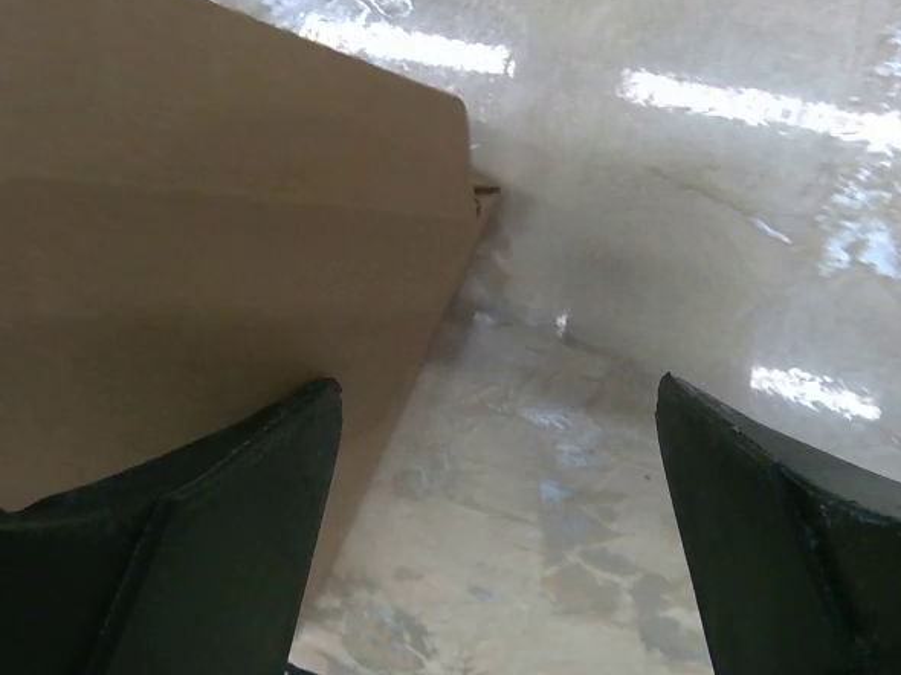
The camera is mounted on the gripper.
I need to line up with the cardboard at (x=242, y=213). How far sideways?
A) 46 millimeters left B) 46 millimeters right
A)

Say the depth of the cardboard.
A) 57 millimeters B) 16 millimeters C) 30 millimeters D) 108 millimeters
D)

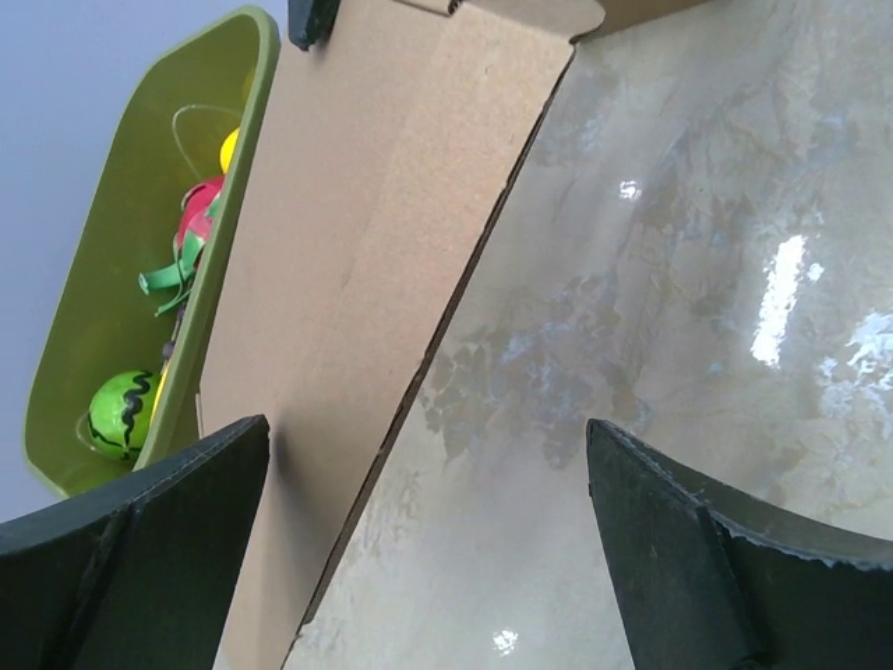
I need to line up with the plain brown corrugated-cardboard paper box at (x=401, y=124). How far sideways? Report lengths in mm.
3 millimeters left

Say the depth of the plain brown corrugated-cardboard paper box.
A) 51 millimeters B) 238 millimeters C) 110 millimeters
C)

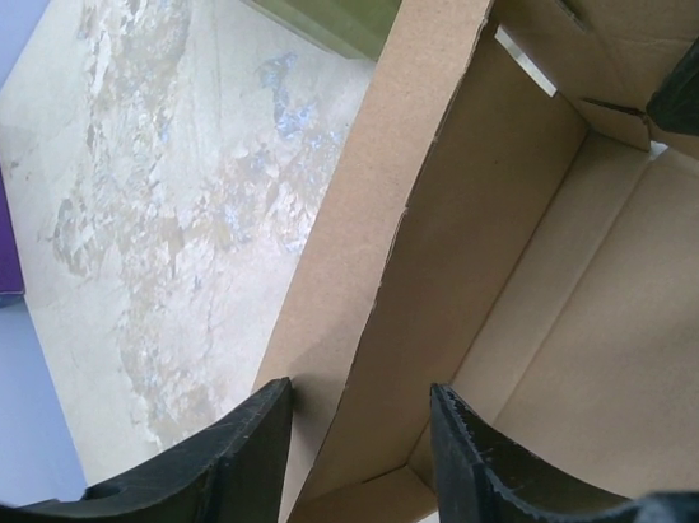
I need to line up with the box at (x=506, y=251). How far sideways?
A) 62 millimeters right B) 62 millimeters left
A)

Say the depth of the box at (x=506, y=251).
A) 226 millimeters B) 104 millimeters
A)

